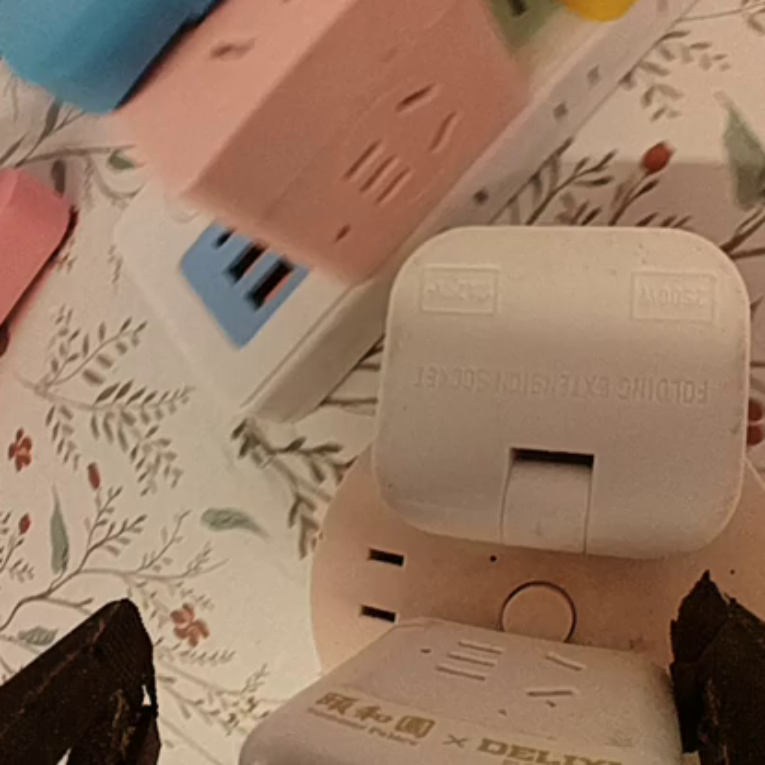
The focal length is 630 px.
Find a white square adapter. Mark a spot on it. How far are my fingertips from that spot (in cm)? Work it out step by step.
Where the fingertips would meet: at (413, 640), depth: about 9.3 cm
White square adapter: at (568, 369), depth: about 9.6 cm
Ahead = object depth - fingertip depth = 9.6 - 9.3 = 0.3 cm
Right of the fingertips: about 2.4 cm
Down from the fingertips: about -4.4 cm
Total distance = sqrt(ahead^2 + right^2 + down^2) = sqrt(0.3^2 + 2.4^2 + (-4.4)^2) = 5.0 cm
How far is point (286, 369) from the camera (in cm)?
14.1
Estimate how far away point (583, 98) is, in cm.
14.5
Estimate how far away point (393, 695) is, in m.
0.081
